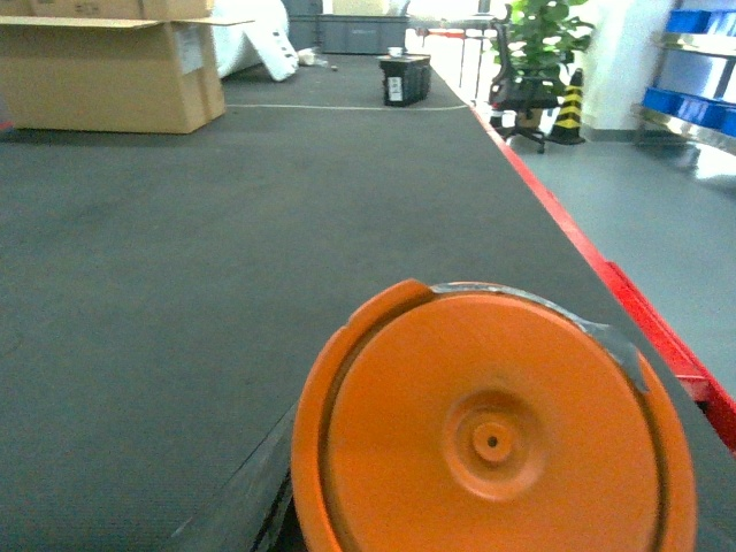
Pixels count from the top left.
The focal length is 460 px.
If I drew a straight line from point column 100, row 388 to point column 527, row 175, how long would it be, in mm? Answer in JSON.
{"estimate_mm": 817}
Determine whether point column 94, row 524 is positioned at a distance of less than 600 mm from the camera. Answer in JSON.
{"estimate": true}
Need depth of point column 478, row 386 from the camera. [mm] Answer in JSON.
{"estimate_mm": 67}
